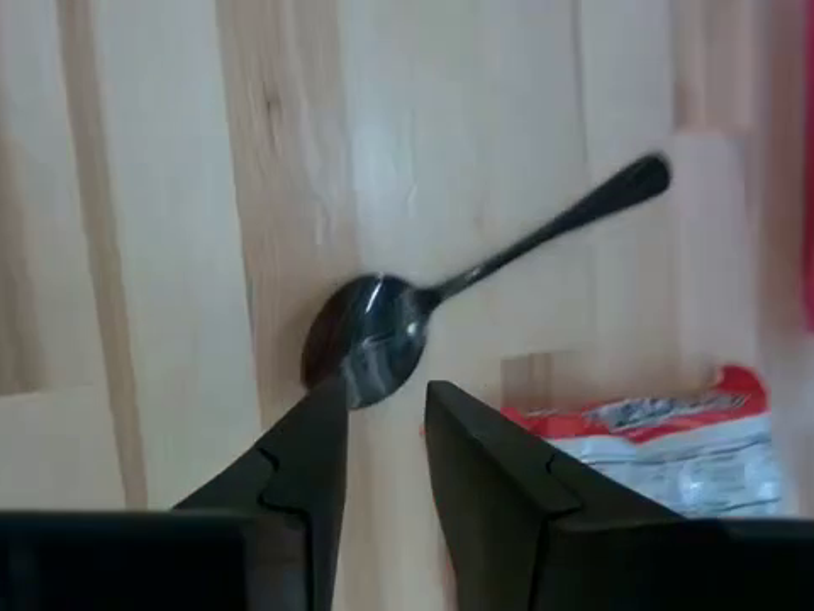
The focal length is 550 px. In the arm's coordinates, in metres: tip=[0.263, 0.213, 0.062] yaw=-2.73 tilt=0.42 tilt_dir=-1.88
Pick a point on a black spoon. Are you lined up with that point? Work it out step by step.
Black spoon: at (379, 331)
Where the gripper would land: (314, 360)
Gap right in the picture ≈ 0.019 m
Gap up in the picture ≈ 0.009 m
Picture right, in the arm's axes = (cos(yaw), sin(yaw)) = (cos(-2.73), sin(-2.73)) = (-0.916, -0.400)
Picture up, in the arm's axes = (-sin(yaw), cos(yaw)) = (0.400, -0.916)
Move = gap right × picture right + gap up × picture up = 0.019 × (-0.916, -0.400) + 0.009 × (0.400, -0.916) = (-0.014, -0.016) m
New position = tip + move = (0.263, 0.213) + (-0.014, -0.016) = (0.249, 0.197) m
Distance to move = √((-0.014)² + (-0.016)²) = 0.021 m
Lined up (within 0.02 m)? 0.021 ≥ 0.02, so no
